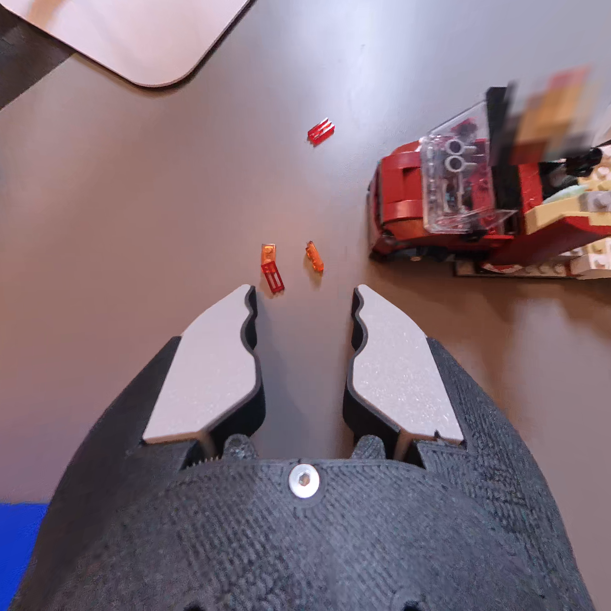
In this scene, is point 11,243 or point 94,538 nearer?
point 94,538

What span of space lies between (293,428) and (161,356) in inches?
3.25

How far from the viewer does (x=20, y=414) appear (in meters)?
0.140

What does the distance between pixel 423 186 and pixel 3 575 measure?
0.646ft

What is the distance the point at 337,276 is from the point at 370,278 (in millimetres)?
19

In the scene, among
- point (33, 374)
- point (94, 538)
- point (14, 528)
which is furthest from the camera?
point (33, 374)

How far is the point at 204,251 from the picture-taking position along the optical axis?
0.153 m

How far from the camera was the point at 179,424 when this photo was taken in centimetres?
6.4

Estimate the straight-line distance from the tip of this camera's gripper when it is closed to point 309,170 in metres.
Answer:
0.077

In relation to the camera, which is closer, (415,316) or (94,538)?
(94,538)

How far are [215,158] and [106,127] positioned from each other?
7.6 cm

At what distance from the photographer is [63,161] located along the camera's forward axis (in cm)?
16.4

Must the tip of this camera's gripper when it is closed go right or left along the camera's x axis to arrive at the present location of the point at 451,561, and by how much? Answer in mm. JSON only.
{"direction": "right", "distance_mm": 23}

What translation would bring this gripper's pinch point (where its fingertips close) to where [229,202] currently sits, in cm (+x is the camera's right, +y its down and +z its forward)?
(-4.6, -5.4, 1.4)

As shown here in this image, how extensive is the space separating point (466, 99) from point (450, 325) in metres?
0.146

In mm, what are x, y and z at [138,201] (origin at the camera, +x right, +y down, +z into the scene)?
(-104, -64, 159)

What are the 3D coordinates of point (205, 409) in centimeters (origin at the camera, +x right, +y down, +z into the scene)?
(-2.6, 2.7, 6.7)

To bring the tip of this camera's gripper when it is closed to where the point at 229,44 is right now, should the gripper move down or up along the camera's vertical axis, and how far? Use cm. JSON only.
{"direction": "up", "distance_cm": 17.0}

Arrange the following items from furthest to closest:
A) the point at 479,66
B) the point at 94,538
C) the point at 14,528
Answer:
1. the point at 479,66
2. the point at 14,528
3. the point at 94,538

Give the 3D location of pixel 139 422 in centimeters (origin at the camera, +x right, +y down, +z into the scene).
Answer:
(-4.1, 2.9, 6.4)

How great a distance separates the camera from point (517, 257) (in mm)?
120

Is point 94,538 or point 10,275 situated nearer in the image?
point 94,538

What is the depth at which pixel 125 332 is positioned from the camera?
0.146 meters

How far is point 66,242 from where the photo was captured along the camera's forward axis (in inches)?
6.12

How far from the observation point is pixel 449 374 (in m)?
0.078

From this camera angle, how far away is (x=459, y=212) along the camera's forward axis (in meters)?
0.103

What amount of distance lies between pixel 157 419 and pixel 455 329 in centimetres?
14.4
